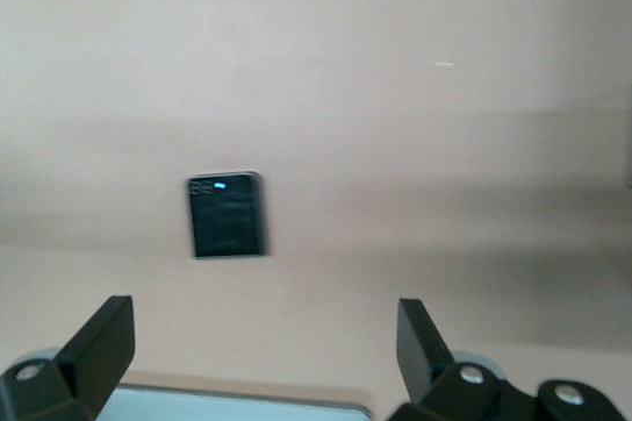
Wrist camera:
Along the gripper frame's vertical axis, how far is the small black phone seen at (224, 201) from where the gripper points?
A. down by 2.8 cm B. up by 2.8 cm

A

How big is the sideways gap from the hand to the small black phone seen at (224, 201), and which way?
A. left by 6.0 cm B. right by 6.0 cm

A

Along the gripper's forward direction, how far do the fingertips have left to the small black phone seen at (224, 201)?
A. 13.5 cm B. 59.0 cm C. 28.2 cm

C

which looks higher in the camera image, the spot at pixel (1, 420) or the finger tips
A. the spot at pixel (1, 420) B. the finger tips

B

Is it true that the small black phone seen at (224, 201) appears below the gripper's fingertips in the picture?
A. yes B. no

B

